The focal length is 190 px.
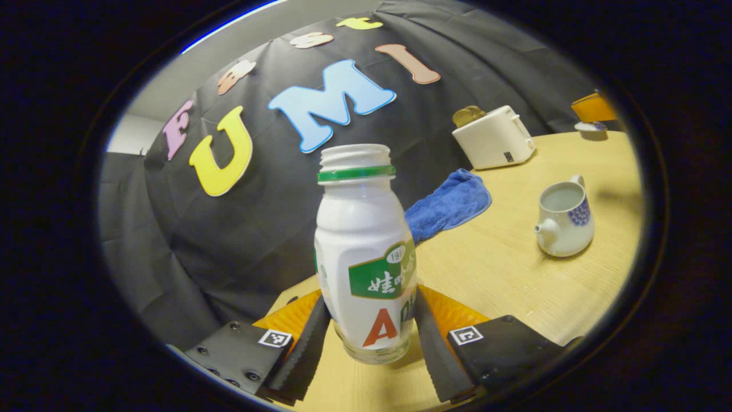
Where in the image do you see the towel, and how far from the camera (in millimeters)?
[449, 203], 355 millimeters

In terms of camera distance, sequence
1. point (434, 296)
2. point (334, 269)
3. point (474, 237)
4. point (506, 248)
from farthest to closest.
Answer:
point (474, 237), point (506, 248), point (434, 296), point (334, 269)

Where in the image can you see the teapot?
(563, 217)

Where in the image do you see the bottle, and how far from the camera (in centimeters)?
(366,252), 7.3 centimeters

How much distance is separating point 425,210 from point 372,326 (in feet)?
1.128

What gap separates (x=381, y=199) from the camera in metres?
0.081

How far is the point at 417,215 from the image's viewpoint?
1.263 ft

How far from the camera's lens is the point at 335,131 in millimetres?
477

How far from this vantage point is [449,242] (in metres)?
0.274

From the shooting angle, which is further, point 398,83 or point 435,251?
point 398,83

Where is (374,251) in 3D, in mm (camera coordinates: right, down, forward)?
(3, 20, 73)

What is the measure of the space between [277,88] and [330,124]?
0.267 metres

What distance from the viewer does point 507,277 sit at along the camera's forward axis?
139 mm

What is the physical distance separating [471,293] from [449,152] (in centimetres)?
46.4

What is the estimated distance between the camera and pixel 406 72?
1.382 feet

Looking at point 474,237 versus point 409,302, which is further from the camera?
point 474,237

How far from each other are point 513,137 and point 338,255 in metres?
0.436

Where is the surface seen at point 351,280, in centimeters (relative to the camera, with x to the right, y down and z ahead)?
(-0.6, 3.5, 7.4)

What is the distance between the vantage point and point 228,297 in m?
0.554

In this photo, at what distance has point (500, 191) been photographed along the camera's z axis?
0.960 feet
